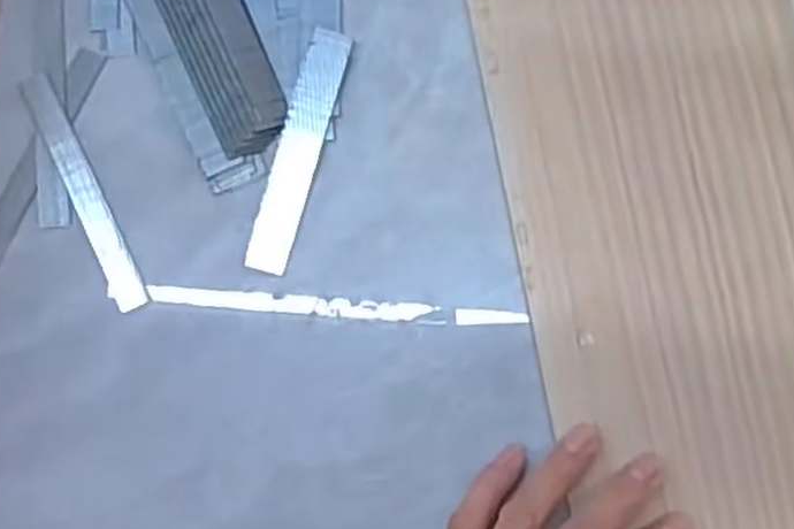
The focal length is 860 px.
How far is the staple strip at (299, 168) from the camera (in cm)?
38.6
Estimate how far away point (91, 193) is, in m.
0.389
